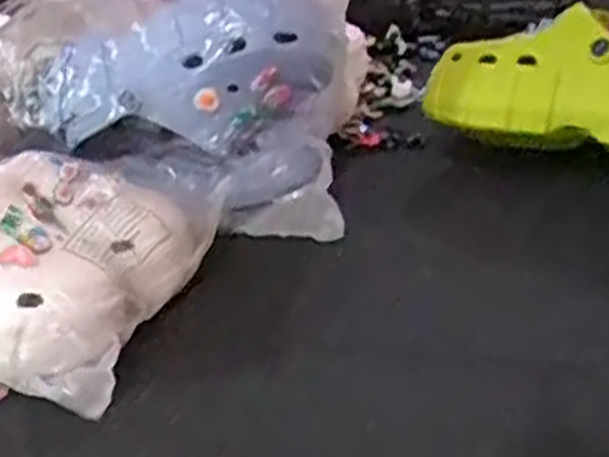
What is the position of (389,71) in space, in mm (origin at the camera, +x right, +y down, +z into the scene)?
(115, -212, 1210)

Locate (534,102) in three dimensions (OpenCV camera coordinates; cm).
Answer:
(19.8, -10.8, 77.6)

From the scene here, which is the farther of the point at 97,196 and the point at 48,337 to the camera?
the point at 97,196

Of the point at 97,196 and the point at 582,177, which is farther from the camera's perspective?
the point at 582,177

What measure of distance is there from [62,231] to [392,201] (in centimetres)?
47.4

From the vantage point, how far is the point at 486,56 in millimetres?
819

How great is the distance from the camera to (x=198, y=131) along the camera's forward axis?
75.1 centimetres

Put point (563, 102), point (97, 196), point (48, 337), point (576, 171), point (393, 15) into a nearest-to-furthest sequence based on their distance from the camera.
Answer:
point (48, 337) → point (97, 196) → point (563, 102) → point (576, 171) → point (393, 15)

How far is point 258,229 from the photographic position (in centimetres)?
80.1

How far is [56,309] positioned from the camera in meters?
0.564

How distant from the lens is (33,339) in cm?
56.1

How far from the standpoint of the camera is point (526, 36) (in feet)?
2.680

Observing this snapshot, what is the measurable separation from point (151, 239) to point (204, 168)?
15.4 cm

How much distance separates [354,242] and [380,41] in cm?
42.5

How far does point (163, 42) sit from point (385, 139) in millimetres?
310

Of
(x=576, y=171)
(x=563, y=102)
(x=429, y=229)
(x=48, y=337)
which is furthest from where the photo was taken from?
(x=429, y=229)

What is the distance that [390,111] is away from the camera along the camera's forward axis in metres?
1.094

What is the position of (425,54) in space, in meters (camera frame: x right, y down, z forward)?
(0.176, -0.254, 1.306)

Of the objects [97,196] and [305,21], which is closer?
[97,196]

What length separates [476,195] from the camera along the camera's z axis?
0.981 m

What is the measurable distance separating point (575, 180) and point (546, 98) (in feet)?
0.423

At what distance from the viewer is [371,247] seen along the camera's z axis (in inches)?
42.16

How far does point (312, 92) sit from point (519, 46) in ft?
0.649
